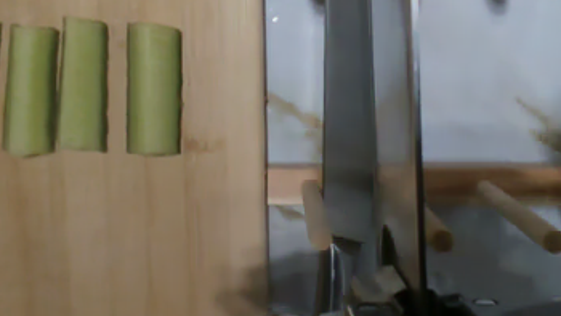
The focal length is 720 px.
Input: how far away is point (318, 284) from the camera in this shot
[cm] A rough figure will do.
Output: ~37 cm
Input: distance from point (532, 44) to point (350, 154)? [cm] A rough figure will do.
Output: ~11 cm
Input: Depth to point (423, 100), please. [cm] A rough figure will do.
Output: ~37 cm
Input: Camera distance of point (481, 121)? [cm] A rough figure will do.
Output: ~37 cm
